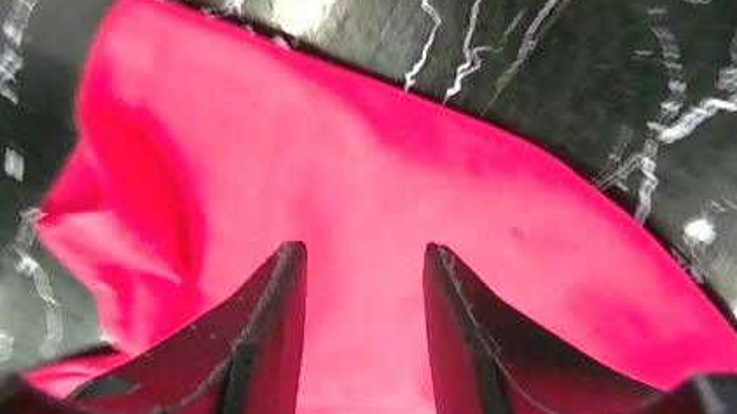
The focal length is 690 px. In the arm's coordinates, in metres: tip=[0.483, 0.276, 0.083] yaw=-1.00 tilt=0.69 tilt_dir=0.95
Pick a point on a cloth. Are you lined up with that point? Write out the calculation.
Cloth: pixel (229, 144)
Going straight down, the gripper lands at: (426, 181)
Error right in the picture ≈ -0.065 m
Error up in the picture ≈ 0.008 m
Picture right, in the arm's axes = (cos(yaw), sin(yaw)) = (cos(-1.00), sin(-1.00)) = (0.540, -0.841)
Picture up, in the arm's axes = (-sin(yaw), cos(yaw)) = (0.841, 0.540)
Move = error right × picture right + error up × picture up = -0.065 × (0.540, -0.841) + 0.008 × (0.841, 0.540) = (-0.028, 0.059) m
New position = tip + move = (0.483, 0.276) + (-0.028, 0.059) = (0.455, 0.335) m
Length of the move = √((-0.028)² + 0.059²) = 0.065 m
Lined up (within 0.02 m)? 0.065 ≥ 0.02, so no
